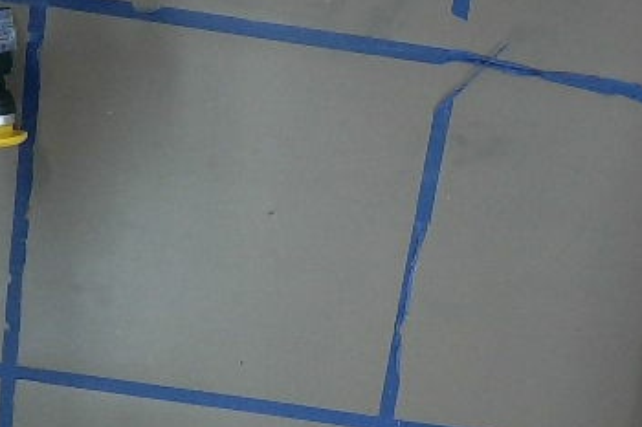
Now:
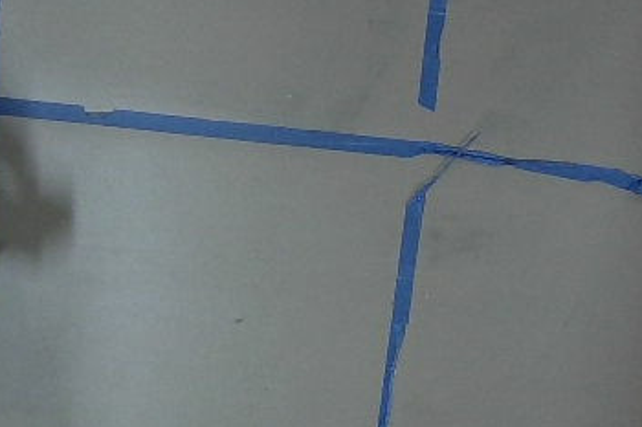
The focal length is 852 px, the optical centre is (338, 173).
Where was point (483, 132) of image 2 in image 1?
[512, 43]
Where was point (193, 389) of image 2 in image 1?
[226, 274]
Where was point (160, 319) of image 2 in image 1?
[197, 208]
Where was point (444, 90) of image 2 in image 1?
[477, 1]
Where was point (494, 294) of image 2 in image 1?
[513, 198]
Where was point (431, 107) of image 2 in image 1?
[464, 16]
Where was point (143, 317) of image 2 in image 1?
[182, 206]
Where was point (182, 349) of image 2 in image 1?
[217, 236]
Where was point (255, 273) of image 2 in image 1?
[288, 169]
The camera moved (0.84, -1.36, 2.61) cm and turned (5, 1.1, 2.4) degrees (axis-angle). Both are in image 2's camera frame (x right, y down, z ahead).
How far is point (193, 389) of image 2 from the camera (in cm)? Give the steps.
Match in image 1: (226, 274)
Lens distortion: small
Corrected for the turn = (226, 274) rotated by (-5, -1.1, -2.4) degrees = (214, 356)
Shift in y = 356 − 389 = -33 px
Pixels from centre = 356 − 173 = 183 px
Depth = (focal length × move down − pixels from centre × move ahead) / shift = (852 × (-1.36) − 183 × 2.61) / (-33) = (-1158.72 − 477.63) / (-33) = -1636.35 / (-33) = 49.6 cm
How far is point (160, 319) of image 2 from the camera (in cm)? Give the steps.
Match in image 1: (197, 208)
Lens distortion: small
Corrected for the turn = (197, 208) rotated by (-5, -1.1, -2.4) degrees = (182, 289)
Shift in y = 289 − 319 = -30 px
Pixels from centre = 289 − 173 = 116 px
Depth = (focal length × move down − pixels from centre × move ahead) / shift = (852 × (-1.36) − 116 × 2.61) / (-30) = (-1158.72 − 302.76) / (-30) = -1461.48 / (-30) = 48.7 cm
